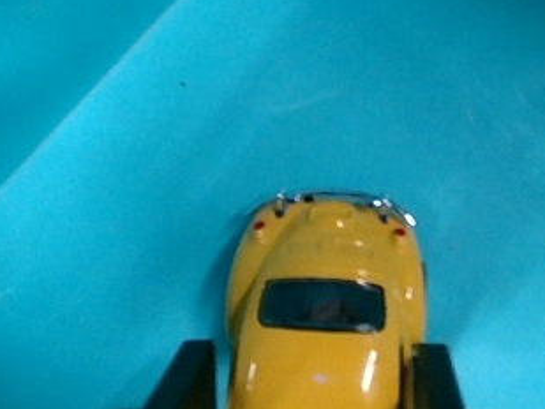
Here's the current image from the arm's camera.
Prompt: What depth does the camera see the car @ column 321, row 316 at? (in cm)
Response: 14.3 centimetres.

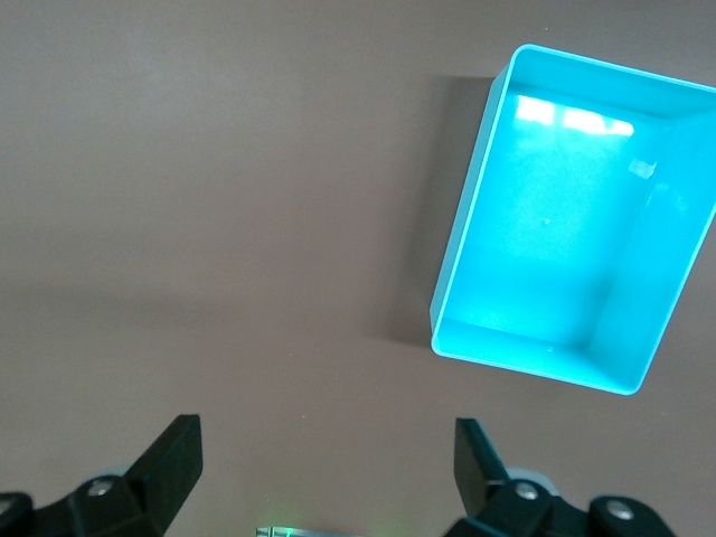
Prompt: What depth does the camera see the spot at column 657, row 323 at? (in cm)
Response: 44.5 centimetres.

